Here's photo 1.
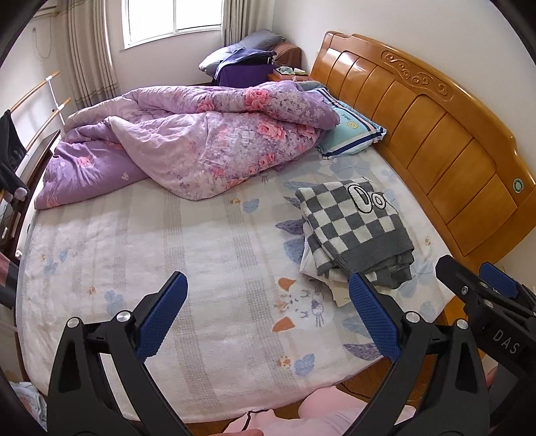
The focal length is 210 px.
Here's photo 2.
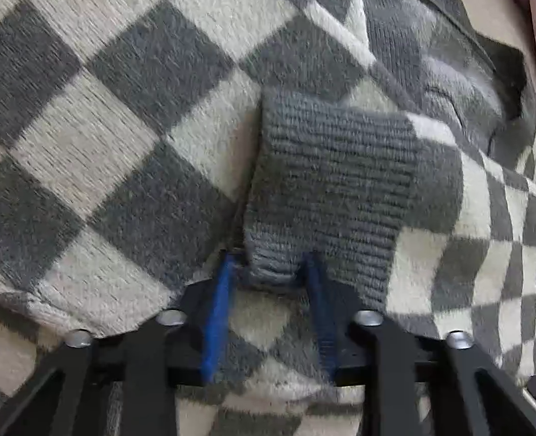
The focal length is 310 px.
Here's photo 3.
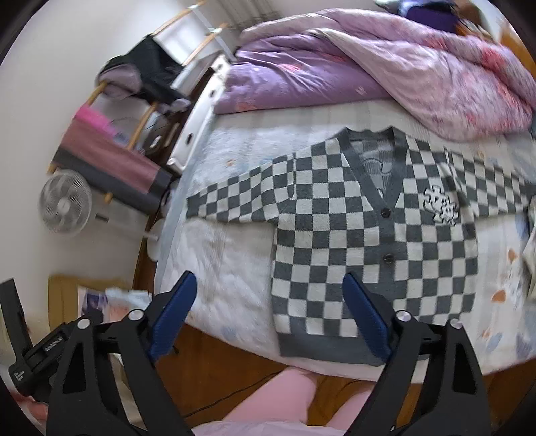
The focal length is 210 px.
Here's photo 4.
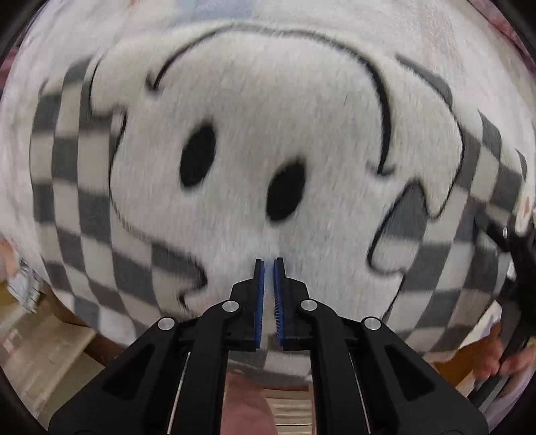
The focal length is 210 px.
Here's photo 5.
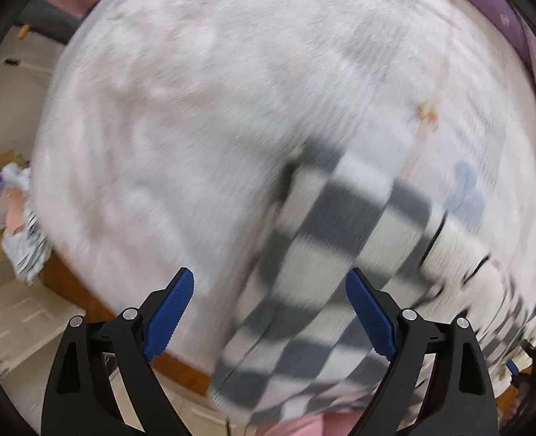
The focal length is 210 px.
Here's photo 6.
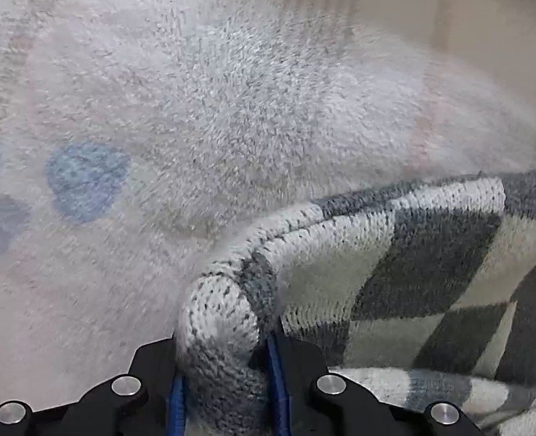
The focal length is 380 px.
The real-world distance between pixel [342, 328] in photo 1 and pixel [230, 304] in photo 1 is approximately 404 mm.
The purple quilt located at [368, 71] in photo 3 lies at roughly 541 mm from the camera.
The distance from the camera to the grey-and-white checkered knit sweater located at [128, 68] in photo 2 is 109 mm.
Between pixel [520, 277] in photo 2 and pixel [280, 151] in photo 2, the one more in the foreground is pixel [280, 151] in photo 2.
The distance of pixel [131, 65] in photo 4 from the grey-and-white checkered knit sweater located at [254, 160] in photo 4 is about 116 mm.
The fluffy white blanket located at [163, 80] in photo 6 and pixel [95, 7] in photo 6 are 87 mm apart.
